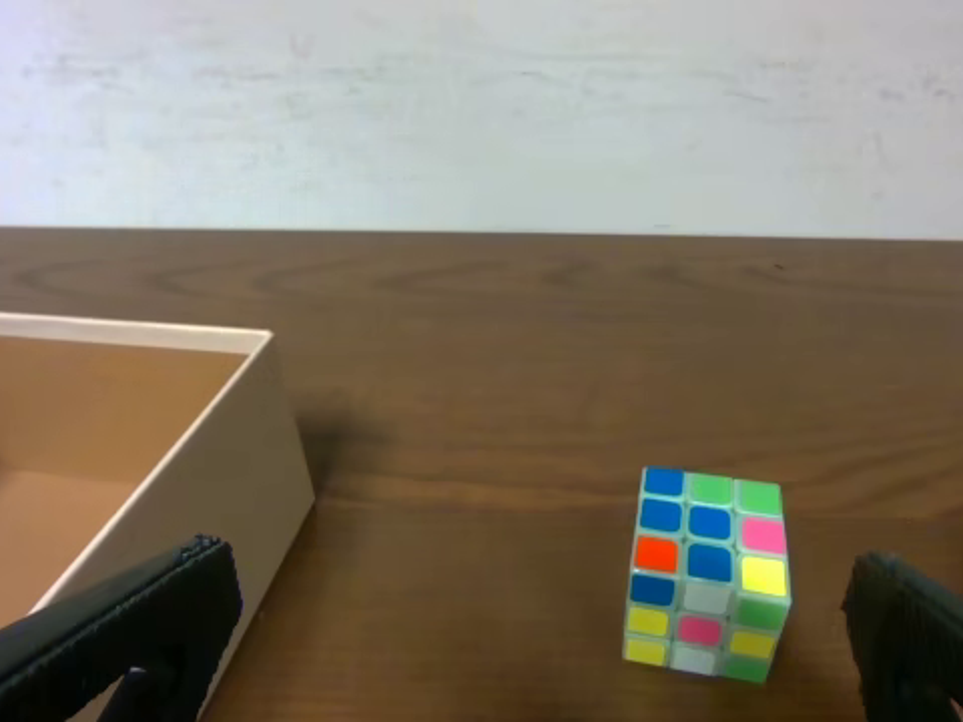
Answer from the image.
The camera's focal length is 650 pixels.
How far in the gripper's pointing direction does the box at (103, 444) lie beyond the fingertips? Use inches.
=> ~7.8 in.
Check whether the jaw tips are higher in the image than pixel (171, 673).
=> Yes.
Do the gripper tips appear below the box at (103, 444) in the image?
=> Yes.
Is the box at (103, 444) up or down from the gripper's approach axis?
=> Down.
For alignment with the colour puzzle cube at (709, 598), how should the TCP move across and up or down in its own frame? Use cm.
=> Right by 6.0 cm and down by 10.1 cm.
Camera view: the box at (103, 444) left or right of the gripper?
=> Left.
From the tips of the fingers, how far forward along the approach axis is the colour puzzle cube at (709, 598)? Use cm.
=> ~10.1 cm.
